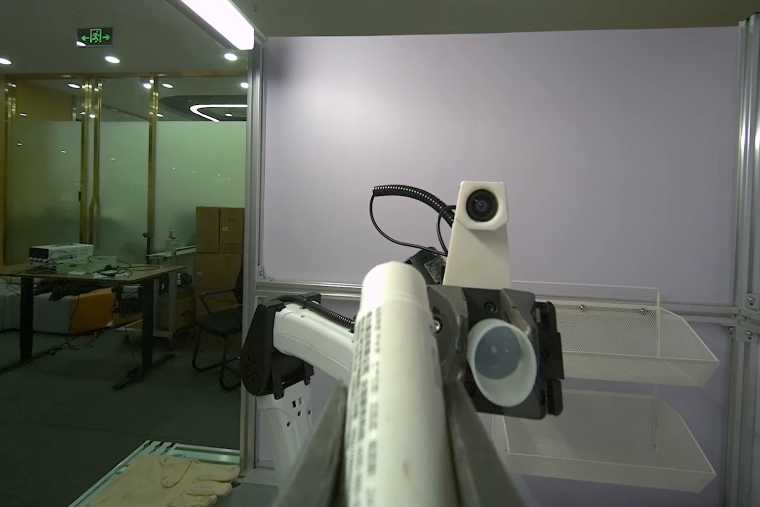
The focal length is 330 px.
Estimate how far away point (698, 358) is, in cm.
54.5
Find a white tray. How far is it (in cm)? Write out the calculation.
Location: (618, 438)
Endpoints: (600, 481), (609, 392)
Size in the image = sqrt((609 - 600)**2 + (481 - 392)**2) = 89 px
True size ~ 17.1 cm
Depth = focal length * true size / size in the image = 330 * 17.1 / 89 = 63.4 cm
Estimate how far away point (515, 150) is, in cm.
72.6
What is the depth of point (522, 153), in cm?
72.4
